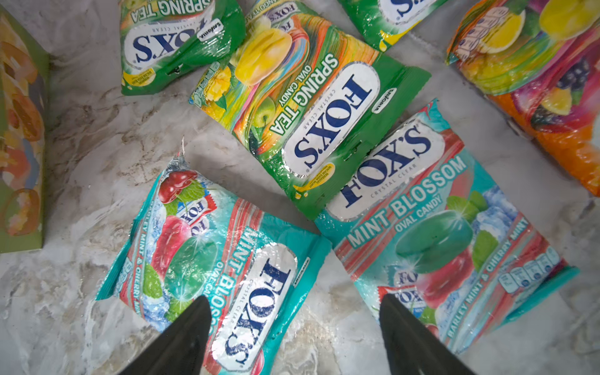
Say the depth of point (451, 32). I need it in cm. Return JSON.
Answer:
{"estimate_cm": 18.2}
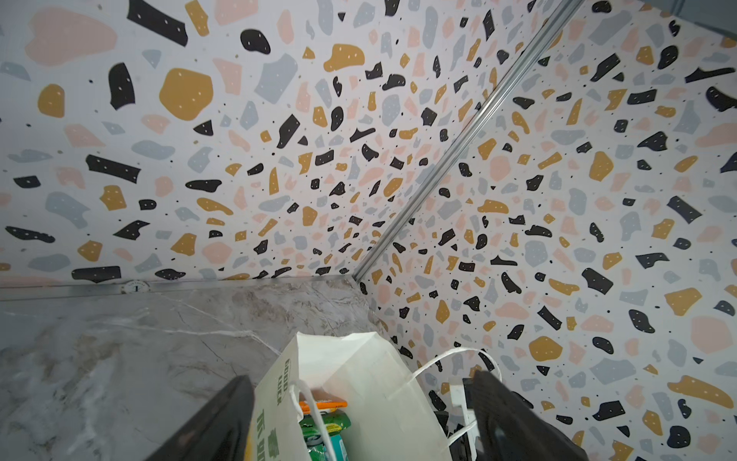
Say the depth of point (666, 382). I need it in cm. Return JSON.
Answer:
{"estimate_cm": 51.1}
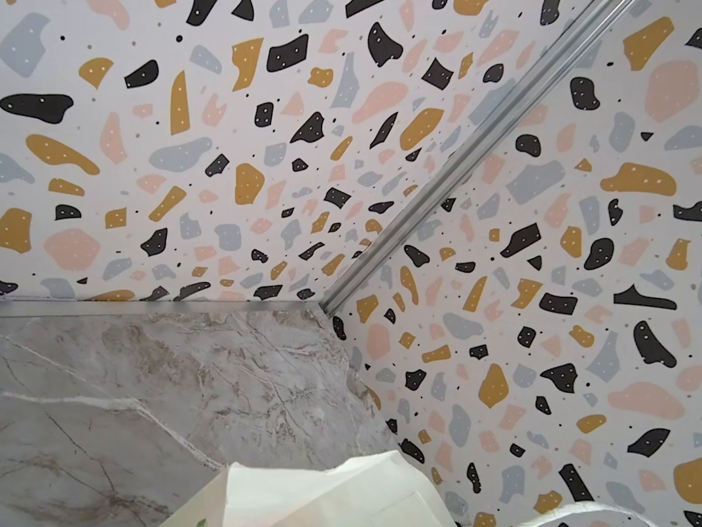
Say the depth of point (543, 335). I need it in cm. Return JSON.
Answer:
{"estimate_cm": 68.4}
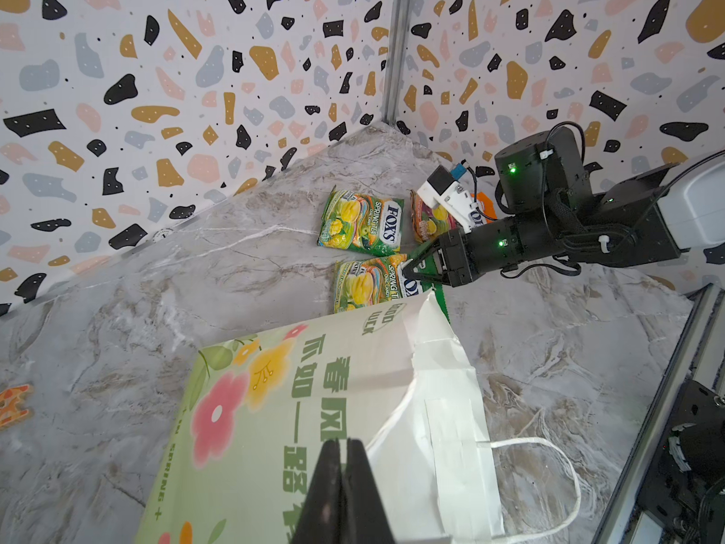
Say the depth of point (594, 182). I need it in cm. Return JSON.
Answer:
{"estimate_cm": 61.0}
